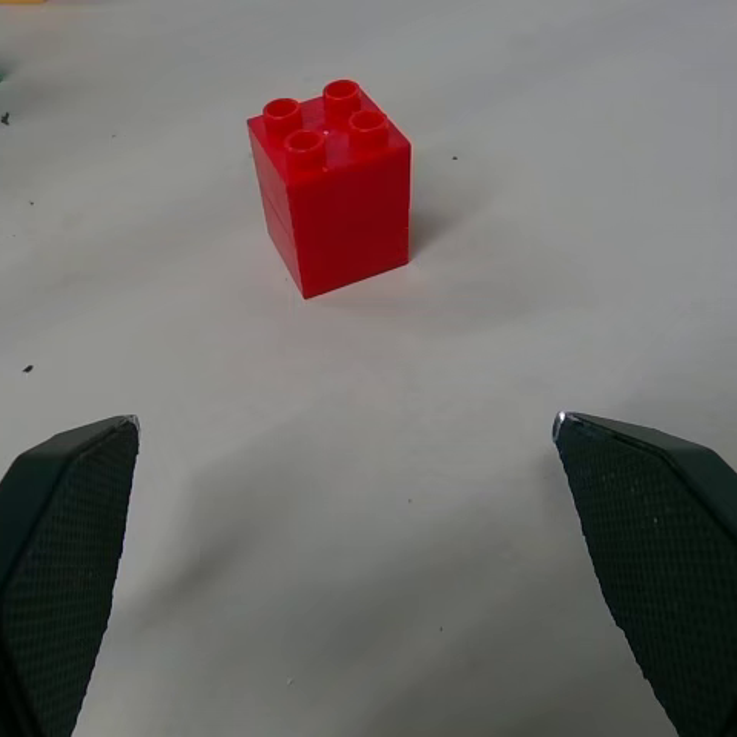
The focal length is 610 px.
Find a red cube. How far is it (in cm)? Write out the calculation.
Pixel: (330, 157)
Edges: (311, 100), (366, 277)
Apparent size = √((366 − 311)² + (277 − 100)²) = 185 px
Real size ≈ 4.6 cm
Depth = focal length × real size / apparent size = 610 × 4.6 / 185 = 15.2 cm
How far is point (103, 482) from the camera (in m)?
0.08
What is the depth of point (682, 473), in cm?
7.1
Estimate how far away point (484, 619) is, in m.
0.10
